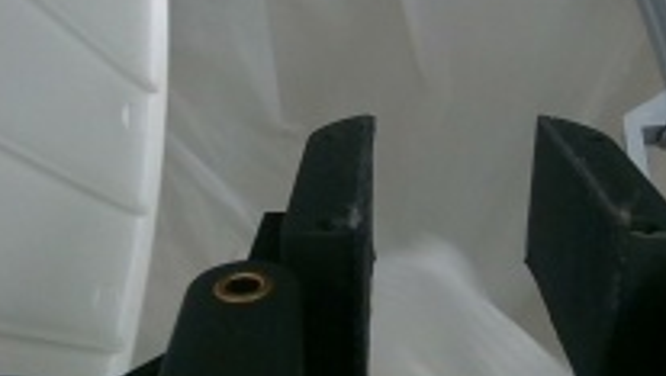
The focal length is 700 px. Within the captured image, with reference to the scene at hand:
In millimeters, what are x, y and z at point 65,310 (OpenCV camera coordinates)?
(-54, 25, 150)

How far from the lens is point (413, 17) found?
8.34 inches

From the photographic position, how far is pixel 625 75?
0.550 ft

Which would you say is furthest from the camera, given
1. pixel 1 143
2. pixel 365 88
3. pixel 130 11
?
pixel 365 88

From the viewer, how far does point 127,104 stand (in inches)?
6.96

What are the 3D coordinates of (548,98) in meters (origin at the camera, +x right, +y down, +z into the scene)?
(0.066, -0.028, 0.208)

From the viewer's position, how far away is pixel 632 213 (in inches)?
3.00

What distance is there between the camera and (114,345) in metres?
0.164

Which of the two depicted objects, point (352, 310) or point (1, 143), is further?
point (1, 143)

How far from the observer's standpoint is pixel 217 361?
0.061 meters

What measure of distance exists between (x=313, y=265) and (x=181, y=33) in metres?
0.147

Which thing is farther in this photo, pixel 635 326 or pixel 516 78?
pixel 516 78

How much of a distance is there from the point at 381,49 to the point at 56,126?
0.359 ft

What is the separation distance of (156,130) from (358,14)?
0.073 metres

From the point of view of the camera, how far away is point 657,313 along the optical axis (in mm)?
75

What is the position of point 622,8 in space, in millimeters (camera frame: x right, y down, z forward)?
(71, -44, 163)

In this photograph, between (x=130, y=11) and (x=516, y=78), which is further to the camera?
(x=516, y=78)

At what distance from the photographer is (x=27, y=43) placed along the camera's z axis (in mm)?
144

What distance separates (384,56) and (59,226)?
118 millimetres

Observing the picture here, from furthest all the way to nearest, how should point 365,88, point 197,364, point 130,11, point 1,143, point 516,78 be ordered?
point 365,88
point 516,78
point 130,11
point 1,143
point 197,364

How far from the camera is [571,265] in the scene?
0.090 metres
